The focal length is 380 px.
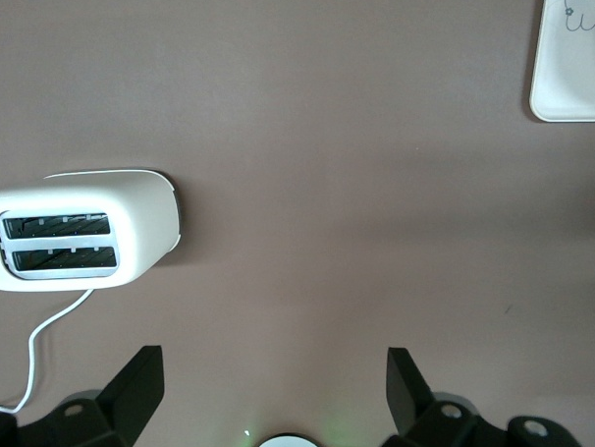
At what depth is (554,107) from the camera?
1.801ft

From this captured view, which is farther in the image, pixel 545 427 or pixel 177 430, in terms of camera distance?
pixel 177 430

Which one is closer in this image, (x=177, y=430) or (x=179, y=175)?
(x=179, y=175)

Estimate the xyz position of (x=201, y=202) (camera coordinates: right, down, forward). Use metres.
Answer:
(-0.151, -0.032, 0.600)

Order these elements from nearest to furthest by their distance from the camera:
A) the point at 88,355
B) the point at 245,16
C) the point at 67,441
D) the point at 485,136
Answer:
the point at 67,441 → the point at 245,16 → the point at 485,136 → the point at 88,355

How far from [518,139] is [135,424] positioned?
0.615 m

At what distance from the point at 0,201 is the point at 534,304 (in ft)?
2.580

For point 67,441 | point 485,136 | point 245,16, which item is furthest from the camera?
point 485,136

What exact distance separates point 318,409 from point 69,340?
1.521 ft

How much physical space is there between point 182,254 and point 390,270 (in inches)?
13.44

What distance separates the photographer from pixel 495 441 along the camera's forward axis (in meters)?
0.099

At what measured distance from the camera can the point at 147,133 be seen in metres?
0.575

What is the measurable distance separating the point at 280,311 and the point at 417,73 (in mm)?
429

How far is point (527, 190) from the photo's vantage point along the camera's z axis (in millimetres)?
583

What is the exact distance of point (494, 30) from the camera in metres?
0.529

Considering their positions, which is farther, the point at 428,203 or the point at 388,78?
the point at 428,203

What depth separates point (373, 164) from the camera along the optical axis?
0.579 metres

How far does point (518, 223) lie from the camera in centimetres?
59.7

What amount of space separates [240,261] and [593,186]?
56.4 cm

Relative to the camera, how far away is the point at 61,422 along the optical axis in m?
0.099

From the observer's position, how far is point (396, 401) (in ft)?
0.437

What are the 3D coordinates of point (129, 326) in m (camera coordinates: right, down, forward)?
(-0.293, 0.179, 0.659)

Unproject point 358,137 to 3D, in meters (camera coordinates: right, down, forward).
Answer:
(0.092, -0.129, 0.569)
